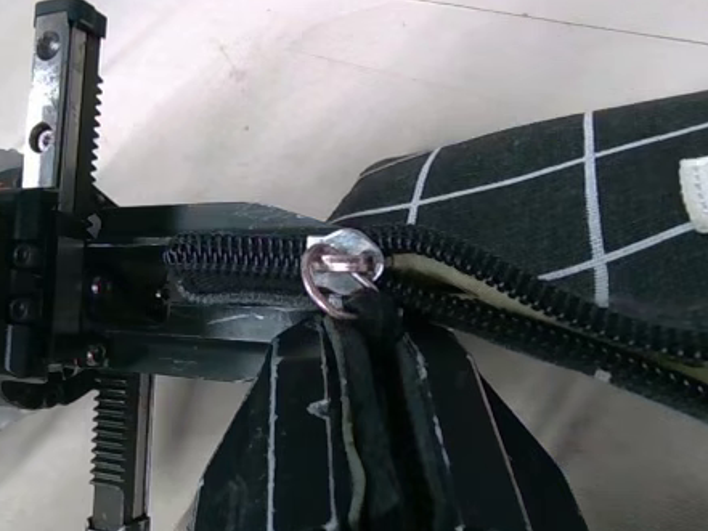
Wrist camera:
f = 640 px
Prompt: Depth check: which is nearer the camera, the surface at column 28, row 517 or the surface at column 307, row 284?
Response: the surface at column 307, row 284

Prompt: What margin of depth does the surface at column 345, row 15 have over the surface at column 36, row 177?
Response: ~14.1 centimeters

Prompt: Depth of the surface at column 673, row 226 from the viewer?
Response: ~9.0 centimeters

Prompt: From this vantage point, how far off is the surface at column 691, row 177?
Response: ~9.9 centimeters

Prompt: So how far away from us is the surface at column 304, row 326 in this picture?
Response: ~8.6 centimeters

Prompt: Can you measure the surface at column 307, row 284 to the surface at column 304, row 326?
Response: ~0.6 centimeters

